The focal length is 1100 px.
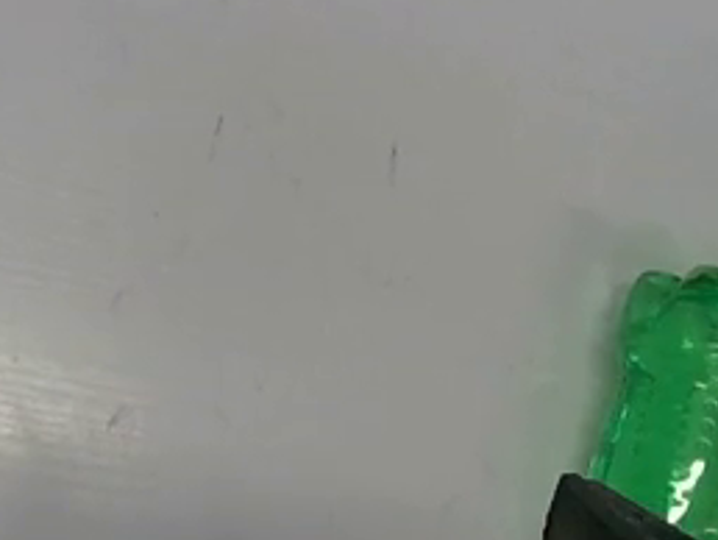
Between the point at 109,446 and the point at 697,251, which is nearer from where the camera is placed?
the point at 109,446

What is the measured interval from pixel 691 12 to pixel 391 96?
133 mm

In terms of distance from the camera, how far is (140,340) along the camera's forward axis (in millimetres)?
359

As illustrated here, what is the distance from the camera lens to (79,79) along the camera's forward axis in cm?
37.0

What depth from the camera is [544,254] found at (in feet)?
1.34

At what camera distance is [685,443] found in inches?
14.07

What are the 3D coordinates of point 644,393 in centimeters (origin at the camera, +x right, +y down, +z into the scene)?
(9.4, 4.2, 36.7)

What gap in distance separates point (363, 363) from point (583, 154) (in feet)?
0.39

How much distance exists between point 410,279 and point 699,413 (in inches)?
4.21

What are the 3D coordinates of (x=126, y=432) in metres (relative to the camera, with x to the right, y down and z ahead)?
(-0.076, 0.053, 0.352)

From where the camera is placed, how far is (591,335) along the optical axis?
409mm

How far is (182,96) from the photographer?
1.245 feet

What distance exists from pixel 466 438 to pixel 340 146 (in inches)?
4.42

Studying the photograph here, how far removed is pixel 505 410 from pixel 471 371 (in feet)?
0.06

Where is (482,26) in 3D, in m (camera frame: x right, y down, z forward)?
(0.045, -0.090, 0.419)

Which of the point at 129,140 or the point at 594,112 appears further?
the point at 594,112

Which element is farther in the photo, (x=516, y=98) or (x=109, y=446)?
(x=516, y=98)

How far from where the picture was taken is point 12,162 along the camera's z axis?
1.174ft

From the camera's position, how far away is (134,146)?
1.218 ft

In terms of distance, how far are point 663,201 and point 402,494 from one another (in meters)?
0.15

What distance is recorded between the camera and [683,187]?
432 mm
